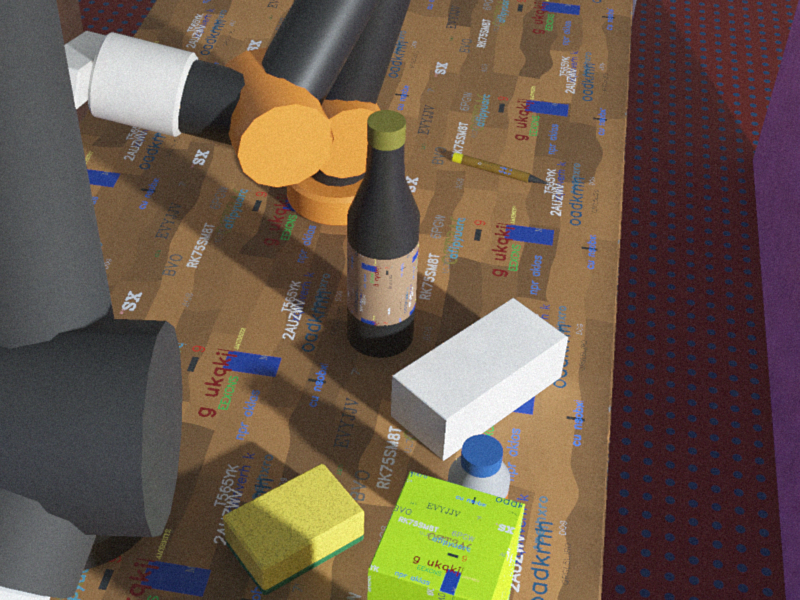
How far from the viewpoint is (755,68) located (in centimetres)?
279.8

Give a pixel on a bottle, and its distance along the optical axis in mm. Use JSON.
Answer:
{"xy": [382, 245], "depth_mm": 979}

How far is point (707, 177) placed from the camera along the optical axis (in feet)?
8.173

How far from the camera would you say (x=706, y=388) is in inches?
81.16

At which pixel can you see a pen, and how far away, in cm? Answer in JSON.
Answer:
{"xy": [496, 168], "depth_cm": 126.0}

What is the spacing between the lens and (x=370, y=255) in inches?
38.92

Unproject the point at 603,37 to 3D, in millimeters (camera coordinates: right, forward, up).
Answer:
(247, 1471, 318)

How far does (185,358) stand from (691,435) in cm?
115.0

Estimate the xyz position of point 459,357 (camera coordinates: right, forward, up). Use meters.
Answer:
(0.049, 1.002, -0.047)

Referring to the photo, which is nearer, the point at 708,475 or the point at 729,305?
the point at 708,475

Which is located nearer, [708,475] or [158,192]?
[158,192]

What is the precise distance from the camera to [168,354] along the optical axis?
570 millimetres

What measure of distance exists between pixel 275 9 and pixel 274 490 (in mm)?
768

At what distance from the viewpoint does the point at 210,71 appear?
3.166 feet

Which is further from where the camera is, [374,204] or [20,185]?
[374,204]

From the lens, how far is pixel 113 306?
110.5 centimetres

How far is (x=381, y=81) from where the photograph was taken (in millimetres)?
1130

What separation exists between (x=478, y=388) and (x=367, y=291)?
0.126 m

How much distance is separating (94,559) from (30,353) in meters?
0.405
